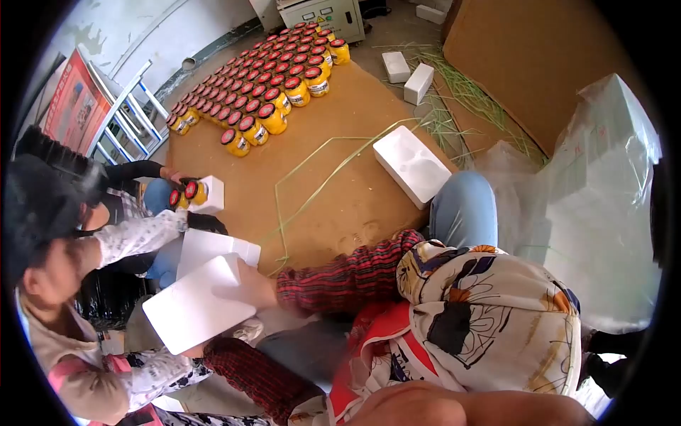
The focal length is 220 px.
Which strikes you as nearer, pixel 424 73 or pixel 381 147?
pixel 381 147

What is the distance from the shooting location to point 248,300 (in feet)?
1.046

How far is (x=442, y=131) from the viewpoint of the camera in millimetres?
875

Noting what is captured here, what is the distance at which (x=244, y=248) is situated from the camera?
1.870ft

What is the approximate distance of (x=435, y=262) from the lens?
0.250 meters

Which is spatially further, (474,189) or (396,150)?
(396,150)

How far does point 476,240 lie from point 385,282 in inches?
9.26

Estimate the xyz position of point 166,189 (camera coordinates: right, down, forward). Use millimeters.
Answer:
(-731, -103, 727)

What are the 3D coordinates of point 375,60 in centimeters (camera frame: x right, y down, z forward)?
(24.9, -95.3, 110.4)

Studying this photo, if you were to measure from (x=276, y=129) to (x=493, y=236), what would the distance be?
75.8 cm

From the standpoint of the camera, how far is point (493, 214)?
1.278 ft

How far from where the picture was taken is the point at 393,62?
3.175 feet

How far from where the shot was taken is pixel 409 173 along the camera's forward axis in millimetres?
551

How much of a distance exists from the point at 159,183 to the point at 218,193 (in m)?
0.351

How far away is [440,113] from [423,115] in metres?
0.094

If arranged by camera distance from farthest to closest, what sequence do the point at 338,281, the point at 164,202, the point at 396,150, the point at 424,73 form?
the point at 424,73, the point at 164,202, the point at 396,150, the point at 338,281

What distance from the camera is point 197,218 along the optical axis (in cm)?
56.8

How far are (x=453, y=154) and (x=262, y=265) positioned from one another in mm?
889

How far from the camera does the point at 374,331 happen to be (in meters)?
0.271

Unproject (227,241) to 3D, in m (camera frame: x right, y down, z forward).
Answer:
(-0.289, 0.075, 0.525)

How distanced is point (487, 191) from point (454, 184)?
0.081 metres

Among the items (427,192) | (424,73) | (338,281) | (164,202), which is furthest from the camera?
(424,73)
